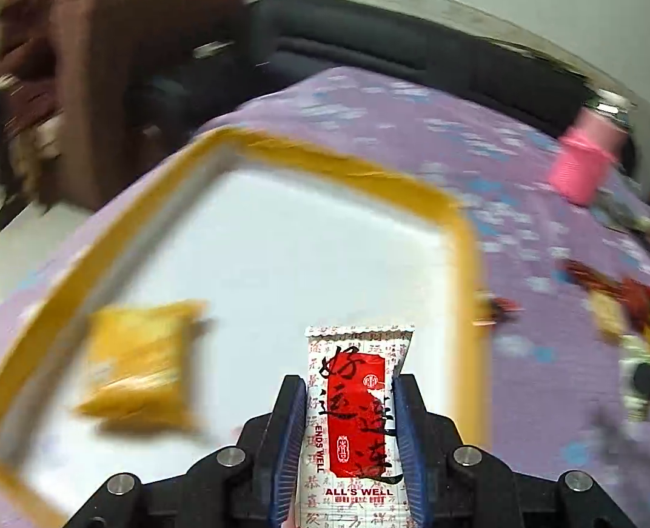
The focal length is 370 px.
Q: What is the distance between the camera and pixel (568, 255)? [millimetres] Leave out the unit.
A: 362
Q: Range to pixel (275, 498)? [millimetres] Leave out the unit.
A: 66
Q: Along the viewing direction, how far away is pixel (497, 496)? [millimetres] Leave out the unit.
A: 56
Q: Looking from the camera, how much further away is pixel (482, 51) than pixel (297, 185)? [millimetres] Leave out the unit.
A: 917
Q: From where this photo was taken, how far away is pixel (65, 142)? [millimetres] Leave out the unit.
A: 1104
